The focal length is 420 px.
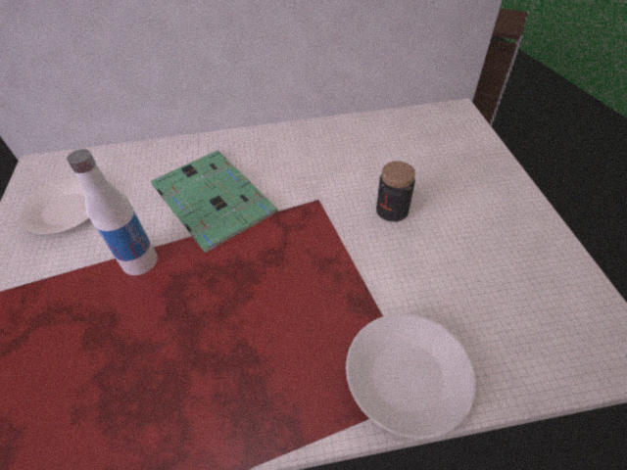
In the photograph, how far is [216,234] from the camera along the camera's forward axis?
74.6 centimetres

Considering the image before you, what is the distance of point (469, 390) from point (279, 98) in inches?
27.56

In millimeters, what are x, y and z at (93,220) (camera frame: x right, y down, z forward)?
(-320, -21, 605)

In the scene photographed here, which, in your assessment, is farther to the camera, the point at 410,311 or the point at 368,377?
the point at 410,311

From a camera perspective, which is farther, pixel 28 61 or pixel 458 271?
pixel 28 61

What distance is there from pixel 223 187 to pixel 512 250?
546mm

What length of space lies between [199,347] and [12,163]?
2.430 metres

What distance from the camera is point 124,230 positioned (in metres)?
0.629

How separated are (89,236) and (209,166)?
0.263 metres

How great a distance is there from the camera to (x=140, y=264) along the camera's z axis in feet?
2.263

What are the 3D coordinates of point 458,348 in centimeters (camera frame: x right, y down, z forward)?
(20.3, 15.8, 58.0)

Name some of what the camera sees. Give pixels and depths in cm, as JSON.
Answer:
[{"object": "bottle", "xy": [113, 216], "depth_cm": 60.2}, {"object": "book", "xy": [213, 199], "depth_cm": 80.5}, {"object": "plate", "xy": [54, 208], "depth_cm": 81.2}]

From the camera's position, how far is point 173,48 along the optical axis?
813 mm

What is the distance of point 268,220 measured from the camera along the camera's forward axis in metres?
0.776

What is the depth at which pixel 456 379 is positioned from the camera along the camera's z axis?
1.844ft

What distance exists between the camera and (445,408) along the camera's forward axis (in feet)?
1.768

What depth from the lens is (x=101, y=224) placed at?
607mm
